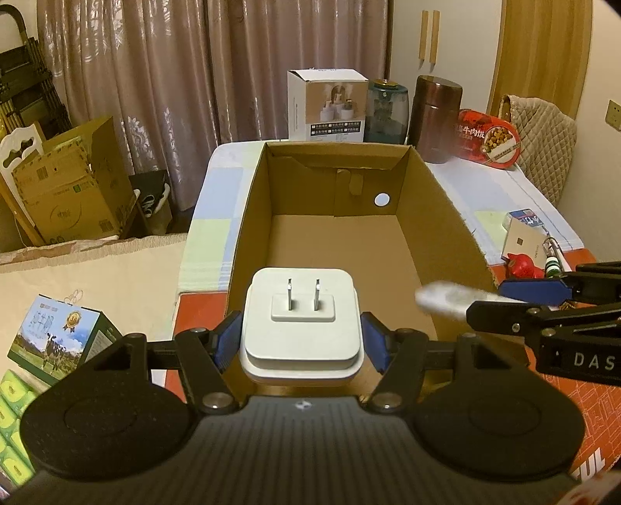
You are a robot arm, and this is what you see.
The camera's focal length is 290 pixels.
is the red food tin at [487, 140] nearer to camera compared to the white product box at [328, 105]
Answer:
no
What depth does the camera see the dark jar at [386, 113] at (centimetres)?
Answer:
55.4 cm
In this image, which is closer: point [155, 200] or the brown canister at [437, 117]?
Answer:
the brown canister at [437, 117]
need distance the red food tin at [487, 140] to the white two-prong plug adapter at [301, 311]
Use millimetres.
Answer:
724 mm
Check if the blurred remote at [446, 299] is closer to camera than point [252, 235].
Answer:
yes
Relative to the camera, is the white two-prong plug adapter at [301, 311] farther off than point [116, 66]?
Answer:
no
